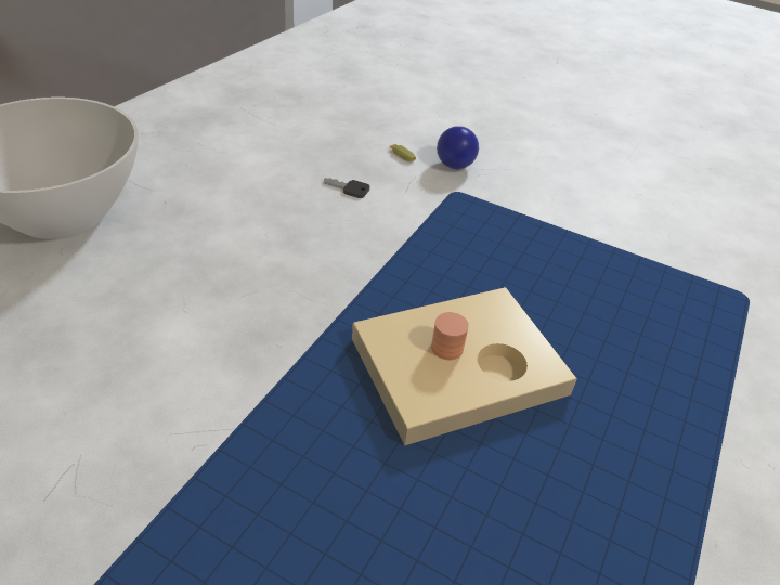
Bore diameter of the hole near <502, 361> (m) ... 0.033 meters
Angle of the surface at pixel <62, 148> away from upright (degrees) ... 32 degrees
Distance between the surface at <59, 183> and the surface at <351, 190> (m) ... 0.246 meters
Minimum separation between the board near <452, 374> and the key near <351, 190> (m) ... 0.160 meters
